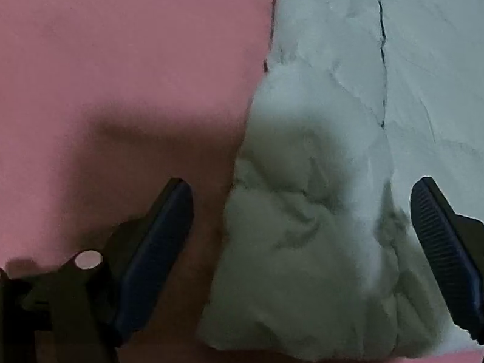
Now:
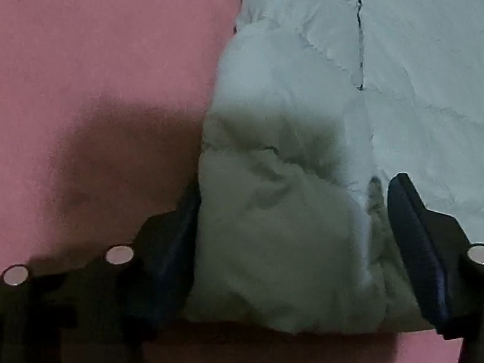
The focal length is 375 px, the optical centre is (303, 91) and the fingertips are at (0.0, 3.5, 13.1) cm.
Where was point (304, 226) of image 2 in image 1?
[328, 264]
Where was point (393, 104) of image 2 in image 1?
[413, 141]
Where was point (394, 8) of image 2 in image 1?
[416, 41]
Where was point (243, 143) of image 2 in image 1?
[273, 184]
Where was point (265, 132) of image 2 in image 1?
[295, 173]
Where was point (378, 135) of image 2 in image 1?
[398, 171]
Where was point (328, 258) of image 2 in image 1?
[348, 293]
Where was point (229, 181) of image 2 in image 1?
[259, 220]
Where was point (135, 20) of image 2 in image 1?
[168, 56]
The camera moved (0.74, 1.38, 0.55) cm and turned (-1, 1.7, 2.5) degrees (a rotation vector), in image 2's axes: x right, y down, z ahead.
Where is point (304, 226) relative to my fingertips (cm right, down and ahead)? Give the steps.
Match in image 1: (328, 264)
Lens distortion: too large to triangulate
Depth: about 11.2 cm
Right of the camera: about 0.0 cm
Down from the camera: about 4.2 cm
From the fingertips = (right, down, depth) - fingertips = (0.0, 4.2, 11.2) - (0.0, 3.5, 13.1) = (0.0, 0.7, -1.9) cm
Would closing now pinch that exact spot? yes
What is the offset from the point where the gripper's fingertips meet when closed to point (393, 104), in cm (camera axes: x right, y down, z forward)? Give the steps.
Match in image 1: (413, 141)
Lens distortion: small
Corrected for the turn = (413, 141) rotated by (1, -1.7, -2.5) degrees = (403, 129)
Parallax in y = 129 - 104 = 25 px
Pixels from centre = 129 - 91 = 38 px
Depth = (focal length * move down - pixels from centre * move ahead) / parallax = (375 * 1.38 - 38 * 0.55) / 25 = (517.5 - 20.9) / 25 = 496.6 / 25 = 19.9 cm
Right of the camera = (x - centre x) * depth / focal length = (393 - 303) * 19.9 / 375 = 4.8 cm
Down from the camera = (y - centre y) * depth / focal length = (104 - 91) * 19.9 / 375 = 0.7 cm
From the fingertips = (right, down, depth) - fingertips = (4.8, 0.7, 19.9) - (0.0, 3.5, 13.1) = (4.8, -2.8, 6.8) cm
Would closing now pinch that exact spot? no
